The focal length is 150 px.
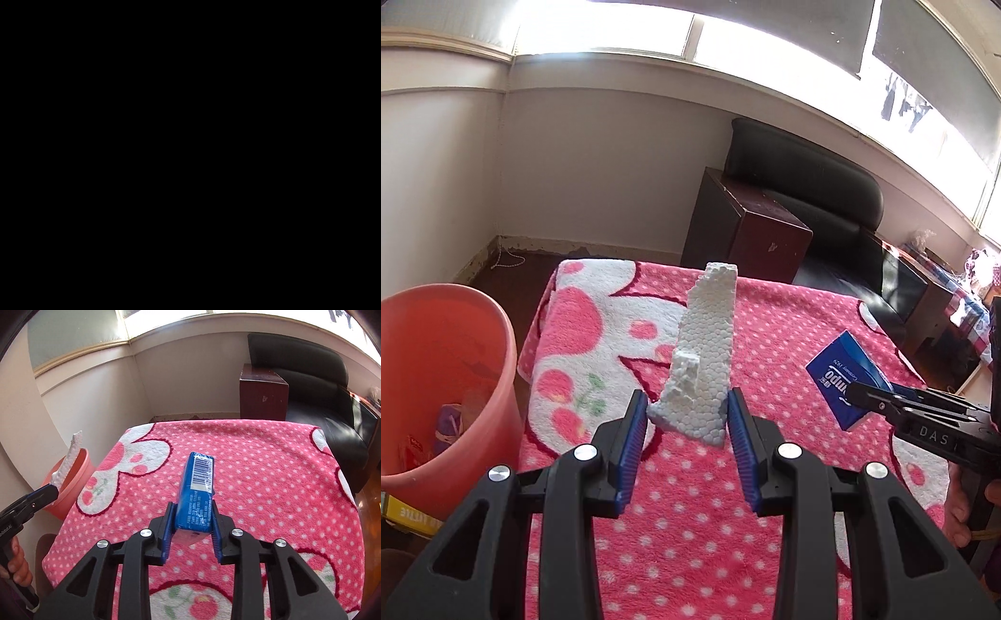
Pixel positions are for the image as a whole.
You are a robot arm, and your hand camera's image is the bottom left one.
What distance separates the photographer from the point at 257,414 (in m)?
0.48

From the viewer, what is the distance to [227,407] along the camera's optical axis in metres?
1.24

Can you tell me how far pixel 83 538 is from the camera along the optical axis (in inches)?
6.88

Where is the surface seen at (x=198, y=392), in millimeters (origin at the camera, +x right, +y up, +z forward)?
(70, 671, 1205)

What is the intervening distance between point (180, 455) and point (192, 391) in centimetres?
114.7

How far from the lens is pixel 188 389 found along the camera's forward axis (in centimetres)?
120.4

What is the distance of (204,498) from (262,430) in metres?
0.24

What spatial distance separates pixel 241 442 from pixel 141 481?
200mm

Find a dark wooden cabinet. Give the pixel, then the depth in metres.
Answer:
(263,393), 0.420 metres

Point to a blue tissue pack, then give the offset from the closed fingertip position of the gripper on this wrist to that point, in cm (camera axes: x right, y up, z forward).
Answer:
[197,491], offset (0.4, 1.8, -1.8)

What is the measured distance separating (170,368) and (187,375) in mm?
174

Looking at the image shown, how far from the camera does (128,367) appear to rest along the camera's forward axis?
102.3cm

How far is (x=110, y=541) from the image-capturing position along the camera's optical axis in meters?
0.17

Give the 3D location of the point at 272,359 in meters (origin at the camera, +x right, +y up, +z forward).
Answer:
(0.525, 0.693, 0.644)

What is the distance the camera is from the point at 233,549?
0.230 ft

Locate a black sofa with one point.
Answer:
[317,379]

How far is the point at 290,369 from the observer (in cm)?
63.0

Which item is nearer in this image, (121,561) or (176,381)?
(121,561)

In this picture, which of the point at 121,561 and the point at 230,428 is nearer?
the point at 121,561

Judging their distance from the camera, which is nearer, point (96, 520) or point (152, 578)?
point (152, 578)
